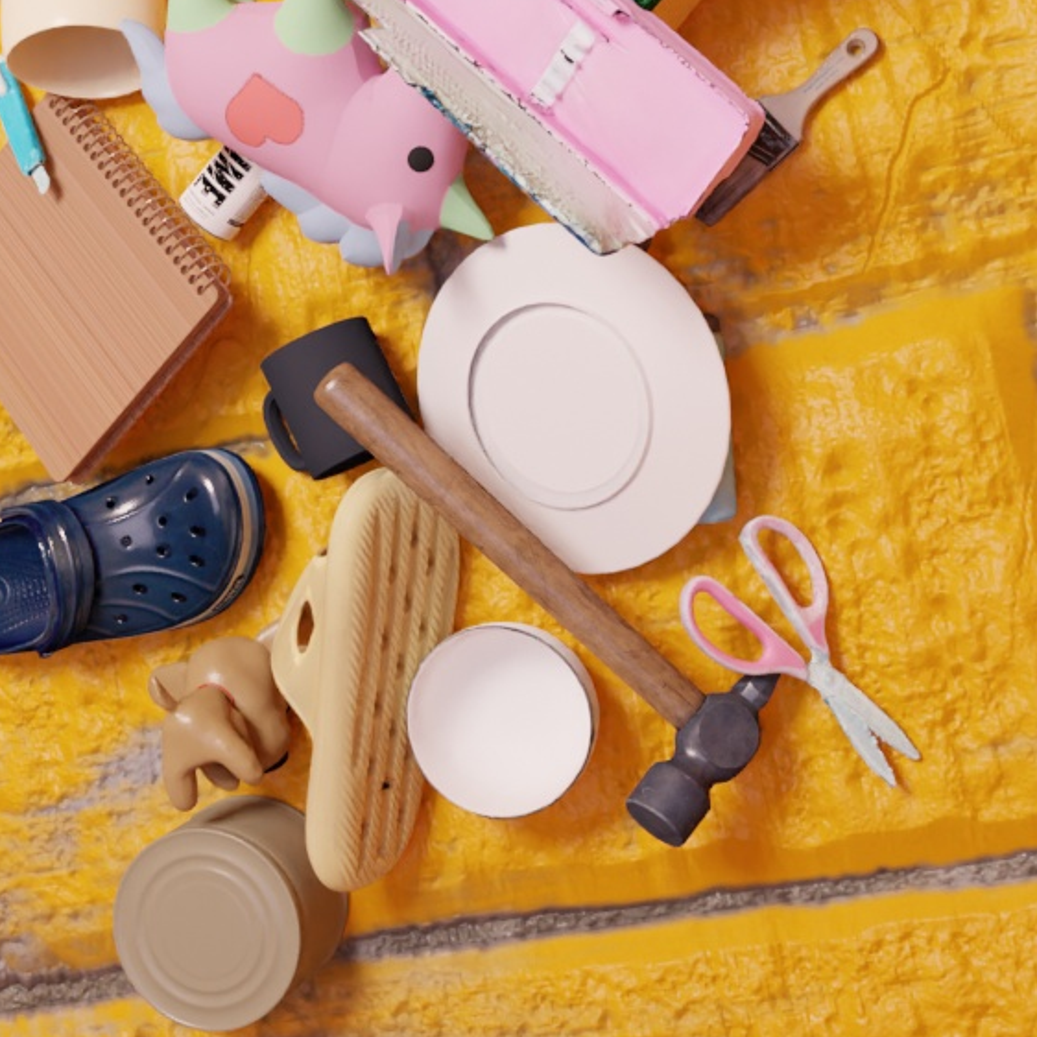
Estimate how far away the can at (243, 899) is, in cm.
105.1
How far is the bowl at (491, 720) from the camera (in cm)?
100.6
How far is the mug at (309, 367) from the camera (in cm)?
103.4
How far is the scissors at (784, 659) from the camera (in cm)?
97.3
